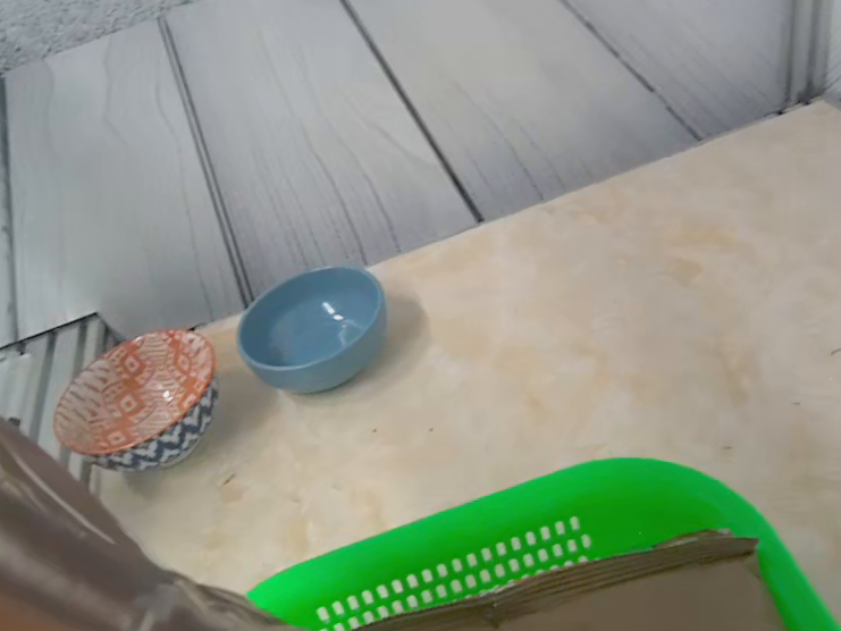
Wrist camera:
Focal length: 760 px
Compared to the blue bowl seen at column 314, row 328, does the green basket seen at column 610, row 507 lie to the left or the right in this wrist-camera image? Right
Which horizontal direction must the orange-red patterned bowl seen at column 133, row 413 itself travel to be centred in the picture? Right
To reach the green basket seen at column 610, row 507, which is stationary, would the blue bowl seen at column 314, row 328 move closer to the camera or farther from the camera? Closer
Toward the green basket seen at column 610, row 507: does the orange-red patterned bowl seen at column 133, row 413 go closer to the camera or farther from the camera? Closer
